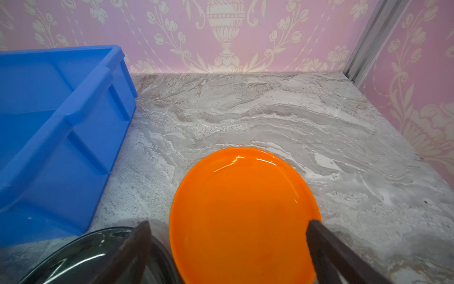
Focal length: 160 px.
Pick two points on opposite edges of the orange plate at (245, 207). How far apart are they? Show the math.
Physical span ≈ 15.0 cm
Edges: (170, 215), (320, 215)
Apparent span = 320 - 170 = 150 px
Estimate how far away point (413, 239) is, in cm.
16.0
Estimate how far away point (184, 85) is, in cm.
36.0
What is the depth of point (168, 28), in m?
0.361
